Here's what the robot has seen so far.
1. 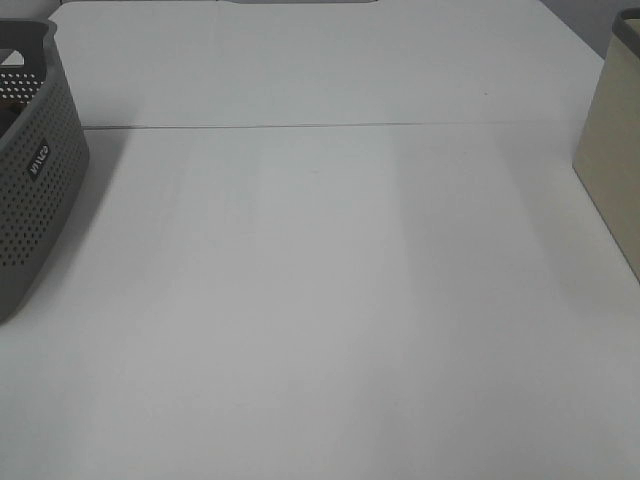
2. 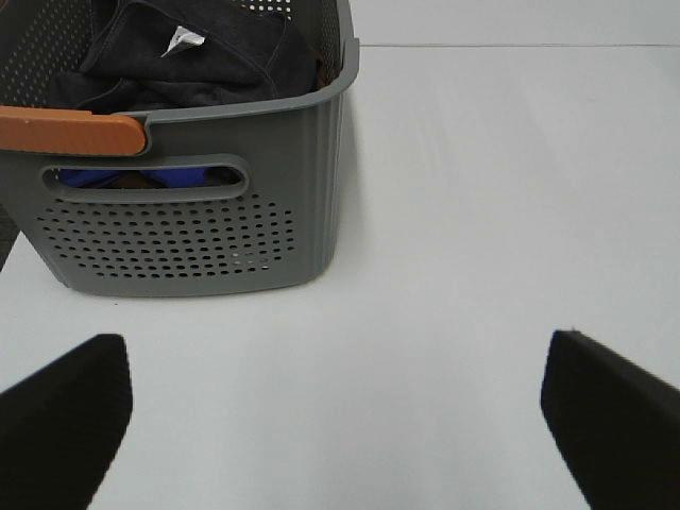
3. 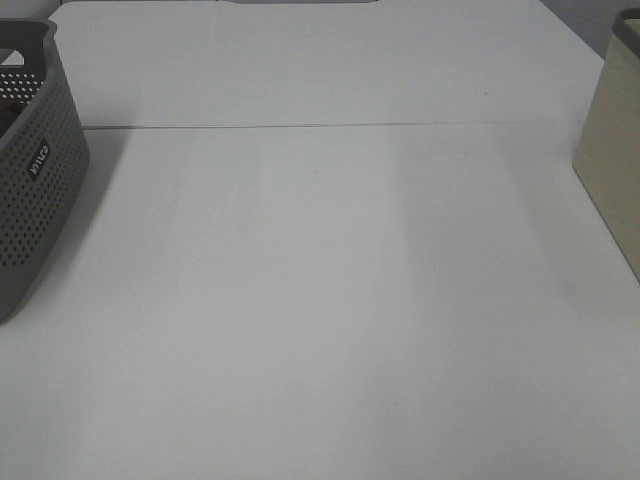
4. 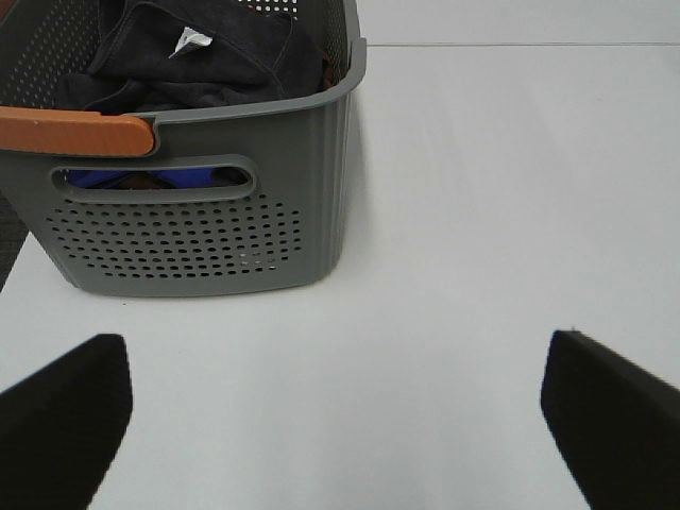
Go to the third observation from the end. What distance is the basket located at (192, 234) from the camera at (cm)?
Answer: 36.8
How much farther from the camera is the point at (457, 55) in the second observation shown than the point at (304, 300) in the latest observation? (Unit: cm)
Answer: 25.5
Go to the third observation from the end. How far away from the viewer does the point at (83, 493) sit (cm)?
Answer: 10.0
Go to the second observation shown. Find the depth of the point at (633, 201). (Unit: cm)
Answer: 51.5
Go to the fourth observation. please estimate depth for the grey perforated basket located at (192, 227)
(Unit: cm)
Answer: 36.2
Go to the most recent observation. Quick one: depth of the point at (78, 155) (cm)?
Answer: 29.6
